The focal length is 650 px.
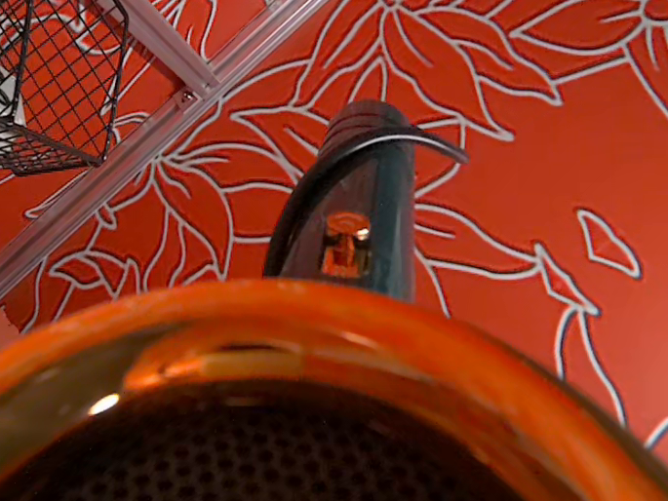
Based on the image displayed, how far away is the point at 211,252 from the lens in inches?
32.53

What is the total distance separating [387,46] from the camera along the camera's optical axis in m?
0.814

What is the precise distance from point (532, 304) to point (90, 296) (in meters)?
0.542

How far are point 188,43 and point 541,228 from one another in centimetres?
44.9

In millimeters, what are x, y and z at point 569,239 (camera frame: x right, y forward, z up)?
(257, 778, 17)

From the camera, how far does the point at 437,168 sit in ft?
2.622

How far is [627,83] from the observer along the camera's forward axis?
0.779 metres

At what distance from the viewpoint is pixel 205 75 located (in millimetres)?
757

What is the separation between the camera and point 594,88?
78.3 centimetres

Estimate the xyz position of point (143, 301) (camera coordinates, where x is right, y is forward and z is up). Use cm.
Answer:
(-2.4, 7.9, -0.6)

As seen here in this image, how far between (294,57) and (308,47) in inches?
0.87

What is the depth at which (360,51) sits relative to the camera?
81.8 centimetres

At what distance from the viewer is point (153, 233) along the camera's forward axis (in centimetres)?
83.6

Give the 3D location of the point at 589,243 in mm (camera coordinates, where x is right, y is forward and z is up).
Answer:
(276, 775, 13)

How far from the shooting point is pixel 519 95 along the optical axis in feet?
2.601

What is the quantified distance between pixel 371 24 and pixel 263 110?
0.169 meters

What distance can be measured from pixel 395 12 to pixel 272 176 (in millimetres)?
248

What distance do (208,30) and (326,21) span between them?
0.165 m
